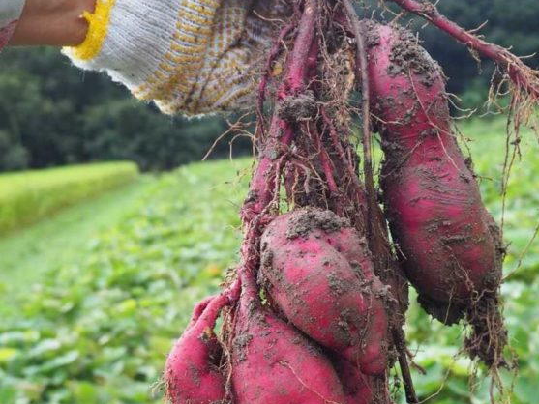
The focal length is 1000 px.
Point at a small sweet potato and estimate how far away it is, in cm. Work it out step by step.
Location: (326, 285)
Edges: (282, 216), (382, 372)
Size in pixels = √((382 − 282)² + (372 − 216)²) = 185 px
Physical size ≈ 11.4 cm
Depth = focal length × physical size / size in pixels = 1000 × 11.4 / 185 = 61.6 cm
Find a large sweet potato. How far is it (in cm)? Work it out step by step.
Location: (431, 181)
Edges: (387, 27), (465, 311)
Size in pixels = √((465 − 387)² + (311 − 27)²) = 295 px
Physical size ≈ 21.1 cm
Depth = focal length × physical size / size in pixels = 1000 × 21.1 / 295 = 71.5 cm
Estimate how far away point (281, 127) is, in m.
0.666
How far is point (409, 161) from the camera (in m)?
0.716
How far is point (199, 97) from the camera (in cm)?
83.0
